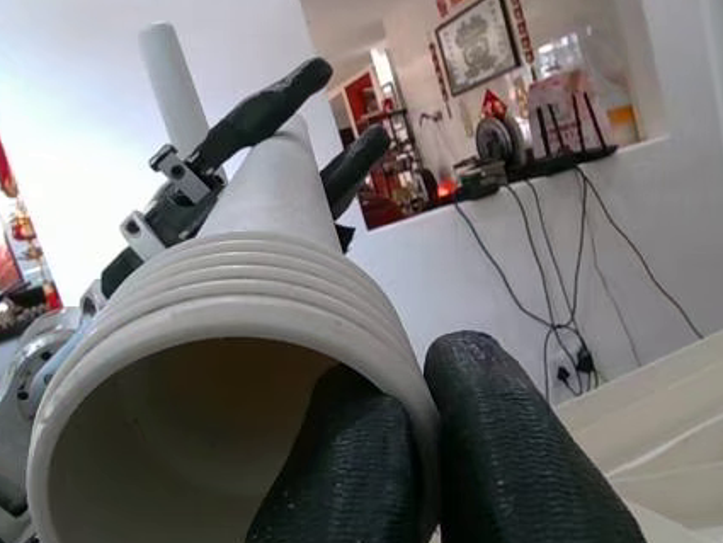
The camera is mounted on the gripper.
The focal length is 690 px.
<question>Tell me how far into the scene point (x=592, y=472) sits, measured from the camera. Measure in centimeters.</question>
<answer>Approx. 6.6 centimeters</answer>
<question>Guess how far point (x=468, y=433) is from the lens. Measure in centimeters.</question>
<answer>Approx. 7.1 centimeters</answer>
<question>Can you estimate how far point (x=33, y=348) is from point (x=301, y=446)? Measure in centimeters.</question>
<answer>Approx. 24.3 centimeters</answer>
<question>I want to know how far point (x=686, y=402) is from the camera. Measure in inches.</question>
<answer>Approx. 22.2 inches</answer>
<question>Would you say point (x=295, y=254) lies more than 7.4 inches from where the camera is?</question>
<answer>No</answer>
